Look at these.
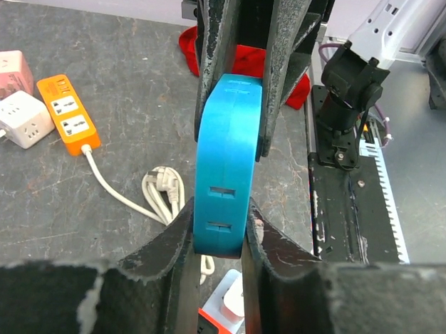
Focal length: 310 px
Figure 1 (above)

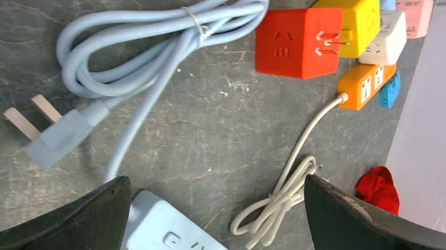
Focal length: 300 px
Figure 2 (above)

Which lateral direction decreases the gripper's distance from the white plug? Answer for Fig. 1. left
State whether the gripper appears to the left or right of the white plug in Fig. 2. left
